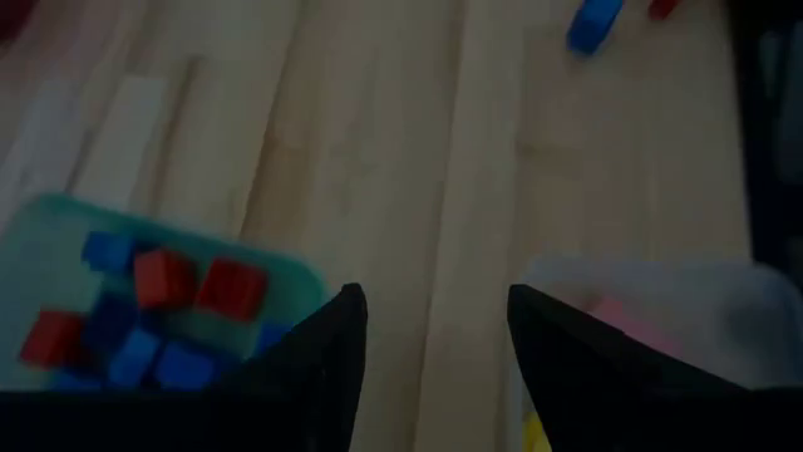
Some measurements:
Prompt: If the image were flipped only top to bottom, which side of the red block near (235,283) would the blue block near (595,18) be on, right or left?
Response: right

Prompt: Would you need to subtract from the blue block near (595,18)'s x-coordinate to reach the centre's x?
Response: yes

